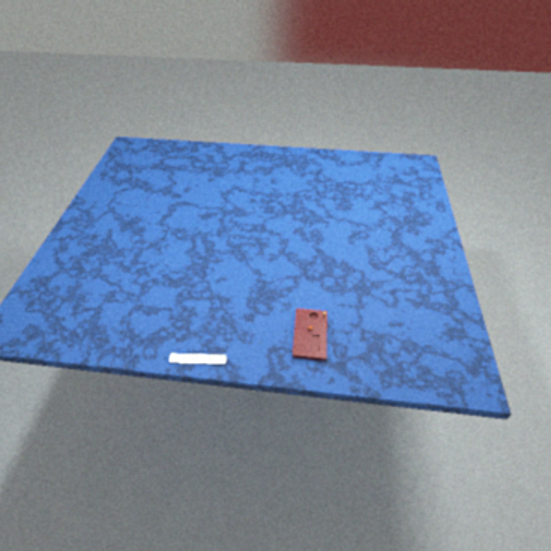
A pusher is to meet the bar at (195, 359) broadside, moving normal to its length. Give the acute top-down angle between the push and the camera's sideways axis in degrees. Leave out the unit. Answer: 88
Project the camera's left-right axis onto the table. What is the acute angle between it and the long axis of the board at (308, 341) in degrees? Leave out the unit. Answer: 85
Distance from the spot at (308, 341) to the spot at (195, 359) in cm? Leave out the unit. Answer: 30
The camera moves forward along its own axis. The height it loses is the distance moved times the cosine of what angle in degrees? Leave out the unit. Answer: 45
